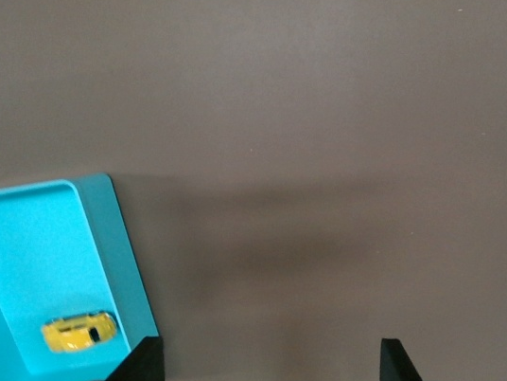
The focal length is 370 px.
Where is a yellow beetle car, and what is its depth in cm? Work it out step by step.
Pixel: (79, 333)
Opposite edges: (77, 317), (83, 349)
Size in the image = sqrt((83 - 77)^2 + (349 - 317)^2) = 33 px
Real size: about 4.9 cm
Depth = focal length * real size / size in the image = 370 * 4.9 / 33 = 54.9 cm
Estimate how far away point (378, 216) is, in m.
0.542
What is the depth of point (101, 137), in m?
0.496
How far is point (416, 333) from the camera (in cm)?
60.0
